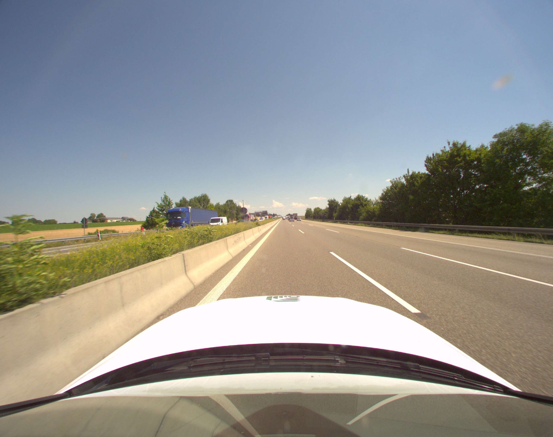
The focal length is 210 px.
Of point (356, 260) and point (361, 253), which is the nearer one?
point (356, 260)

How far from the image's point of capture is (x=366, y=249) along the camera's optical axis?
9.56 m

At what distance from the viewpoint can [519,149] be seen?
51.8ft

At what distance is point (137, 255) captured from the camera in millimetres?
4873

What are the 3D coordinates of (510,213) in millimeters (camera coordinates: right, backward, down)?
(17133, -15383, -243)

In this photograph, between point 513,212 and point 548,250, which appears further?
point 513,212

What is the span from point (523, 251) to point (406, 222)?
63.8ft

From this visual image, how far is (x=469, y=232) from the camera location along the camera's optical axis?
16.6 metres

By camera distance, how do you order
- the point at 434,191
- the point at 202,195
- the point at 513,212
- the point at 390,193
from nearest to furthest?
the point at 513,212 → the point at 434,191 → the point at 390,193 → the point at 202,195

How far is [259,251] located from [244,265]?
113 inches

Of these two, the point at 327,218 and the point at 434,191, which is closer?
the point at 434,191

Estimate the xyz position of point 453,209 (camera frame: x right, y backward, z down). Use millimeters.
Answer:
(17287, -20703, -788)

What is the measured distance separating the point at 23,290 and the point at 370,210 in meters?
42.0

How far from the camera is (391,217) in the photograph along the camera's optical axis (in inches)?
1281

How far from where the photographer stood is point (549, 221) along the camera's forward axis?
1296cm

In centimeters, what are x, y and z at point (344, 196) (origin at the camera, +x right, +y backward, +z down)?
(1686, -5412, -526)

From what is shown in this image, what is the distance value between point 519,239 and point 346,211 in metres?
42.1

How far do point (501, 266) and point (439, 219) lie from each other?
19.2 meters

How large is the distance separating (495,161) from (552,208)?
495cm

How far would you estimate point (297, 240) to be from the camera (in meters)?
14.1

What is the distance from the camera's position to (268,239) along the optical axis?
1486cm

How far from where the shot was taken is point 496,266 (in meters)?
6.14

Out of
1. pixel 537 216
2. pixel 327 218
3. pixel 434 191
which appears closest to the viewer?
pixel 537 216
